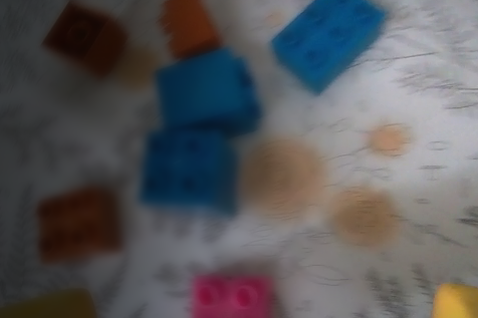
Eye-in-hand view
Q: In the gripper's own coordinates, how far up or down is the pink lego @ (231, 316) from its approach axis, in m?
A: down by 0.054 meters
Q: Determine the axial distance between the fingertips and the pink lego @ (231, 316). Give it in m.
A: 0.047 meters
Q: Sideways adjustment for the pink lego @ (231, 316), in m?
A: left by 0.012 meters
